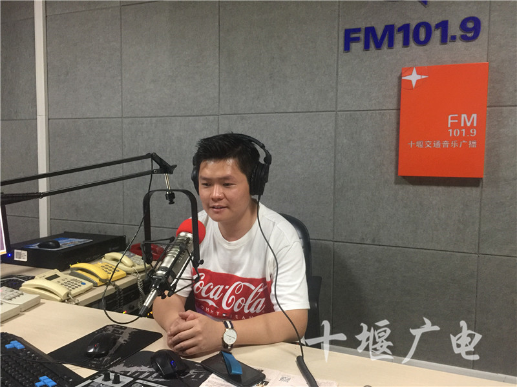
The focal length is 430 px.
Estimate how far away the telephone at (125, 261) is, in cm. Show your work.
Edge pixels: (104, 254), (142, 271)
Real size parallel to the image plane ~ 19.4 cm
Size in pixels = sqrt((142 - 104)**2 + (271 - 254)**2) = 42 px
Depth = focal length * real size / size in pixels = 430 * 19.4 / 42 = 198.6 cm
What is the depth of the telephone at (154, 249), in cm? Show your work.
Edge pixels: (132, 245), (162, 255)
Real size parallel to the image plane ~ 16.4 cm
Size in pixels = sqrt((162 - 132)**2 + (255 - 245)**2) = 32 px
Depth = focal length * real size / size in pixels = 430 * 16.4 / 32 = 220.4 cm
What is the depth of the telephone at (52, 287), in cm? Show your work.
Edge pixels: (19, 289), (93, 286)
Real size parallel to the image plane ~ 27.8 cm
Size in pixels = sqrt((93 - 19)**2 + (289 - 286)**2) = 74 px
Depth = focal length * real size / size in pixels = 430 * 27.8 / 74 = 161.5 cm
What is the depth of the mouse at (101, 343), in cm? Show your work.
Edge pixels: (111, 332), (90, 357)
Real size parallel to the image plane ~ 8.5 cm
Size in pixels = sqrt((111 - 90)**2 + (357 - 332)**2) = 33 px
Depth = focal length * real size / size in pixels = 430 * 8.5 / 33 = 110.8 cm
